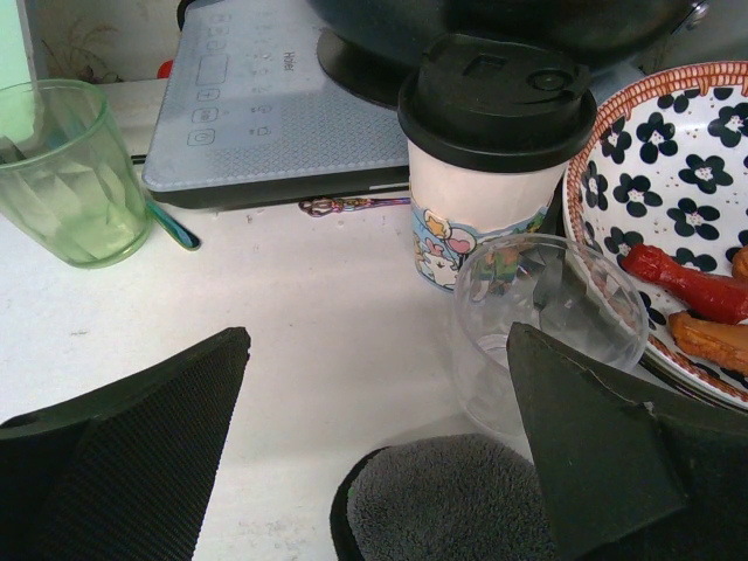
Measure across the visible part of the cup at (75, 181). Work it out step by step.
Physical span ~ 11.1 cm
Opposite edges: (75, 81), (75, 265)
Span in the image = 265 - 81 = 184 px
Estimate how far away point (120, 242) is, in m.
0.289
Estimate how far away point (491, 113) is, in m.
0.180
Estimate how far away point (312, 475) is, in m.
0.214
